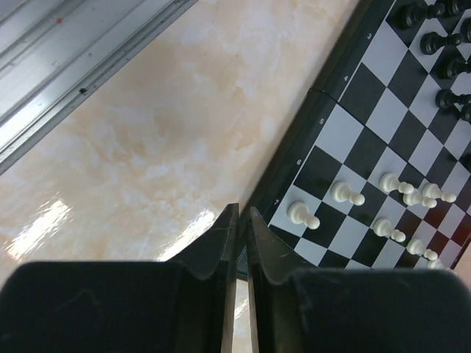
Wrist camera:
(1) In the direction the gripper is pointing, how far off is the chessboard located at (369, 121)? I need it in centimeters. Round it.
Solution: 9 centimeters from the fingertips.
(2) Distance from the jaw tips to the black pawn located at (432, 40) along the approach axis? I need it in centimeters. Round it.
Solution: About 13 centimeters, forward only.
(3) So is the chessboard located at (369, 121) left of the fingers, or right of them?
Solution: Right!
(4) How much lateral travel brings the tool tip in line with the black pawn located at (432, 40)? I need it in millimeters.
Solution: 138 millimeters right, roughly.
